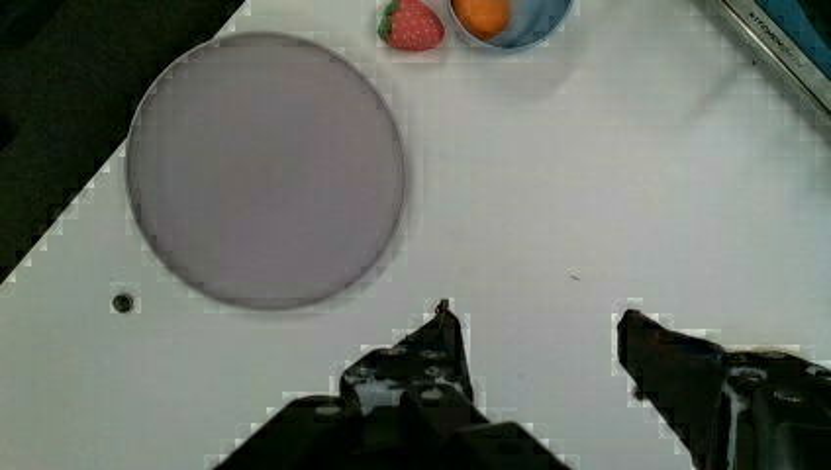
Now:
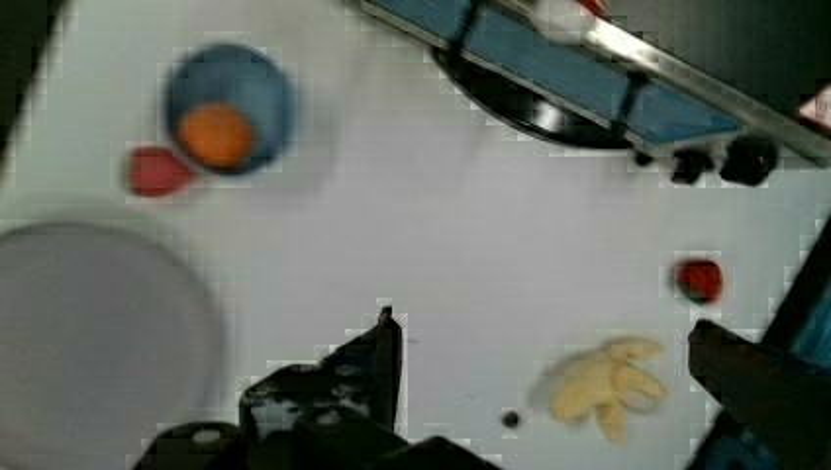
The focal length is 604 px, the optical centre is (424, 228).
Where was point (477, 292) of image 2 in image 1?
[172, 317]
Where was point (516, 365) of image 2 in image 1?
[181, 390]
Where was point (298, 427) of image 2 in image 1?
on the gripper
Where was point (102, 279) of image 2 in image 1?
out of view
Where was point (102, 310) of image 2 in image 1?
out of view
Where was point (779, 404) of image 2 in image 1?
on the gripper
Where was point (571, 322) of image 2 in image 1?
[242, 370]
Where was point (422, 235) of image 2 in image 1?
[143, 249]
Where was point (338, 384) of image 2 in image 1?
on the gripper
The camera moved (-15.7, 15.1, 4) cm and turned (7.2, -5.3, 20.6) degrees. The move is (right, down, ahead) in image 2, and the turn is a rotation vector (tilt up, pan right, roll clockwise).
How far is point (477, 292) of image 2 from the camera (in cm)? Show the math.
In image 1: (172, 317)
Lens distortion: small
Corrected for the turn = (172, 317) rotated by (-7.2, 5.3, -20.6) degrees = (287, 465)
Parallax in x = 287 − 477 = -190 px
Pixels from centre = 287 − 424 = -137 px
Depth = (focal length × move right − pixels from centre × move ahead) ÷ parallax = (604 × (-15.7) − (-137) × 4) ÷ (-190) = (-9482.8 − (-548)) ÷ (-190) = -8934.8 ÷ (-190) = 47.0 cm
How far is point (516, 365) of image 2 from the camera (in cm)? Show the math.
In image 1: (181, 390)
Lens distortion: small
Corrected for the turn = (181, 390) rotated by (-7.2, 5.3, -20.6) degrees = (319, 536)
Parallax in x = 319 − 516 = -197 px
Pixels from centre = 319 − 424 = -105 px
Depth = (focal length × move right − pixels from centre × move ahead) ÷ parallax = (604 × (-15.7) − (-105) × 4) ÷ (-197) = (-9482.8 − (-420)) ÷ (-197) = -9062.8 ÷ (-197) = 46.0 cm
